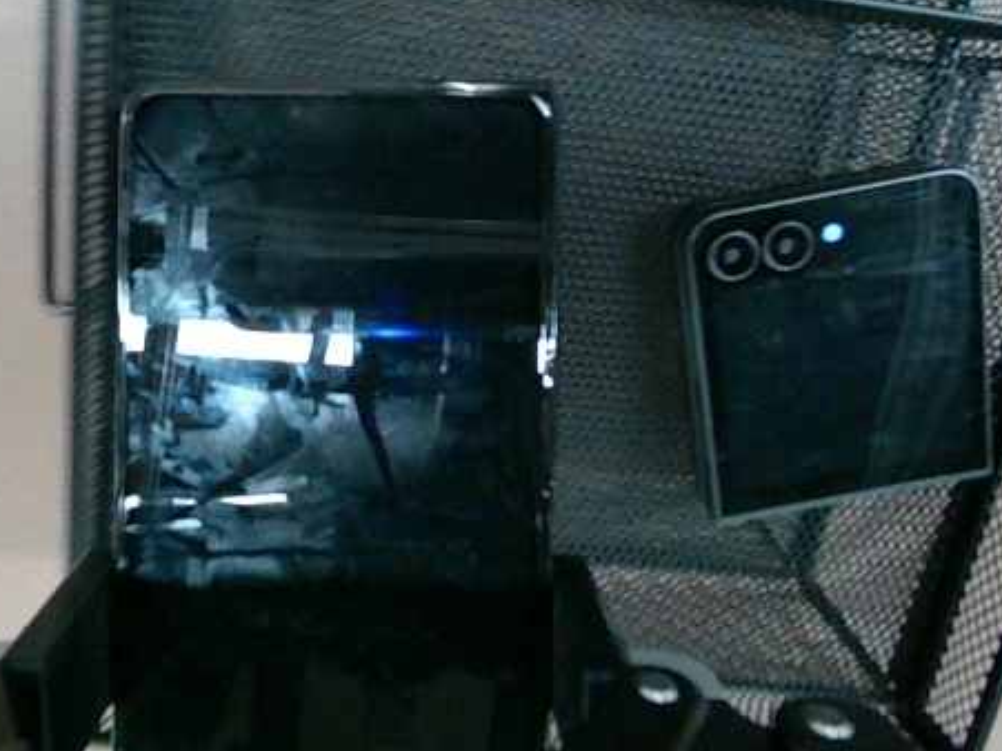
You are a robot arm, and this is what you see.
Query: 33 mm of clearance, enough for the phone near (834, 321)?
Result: no
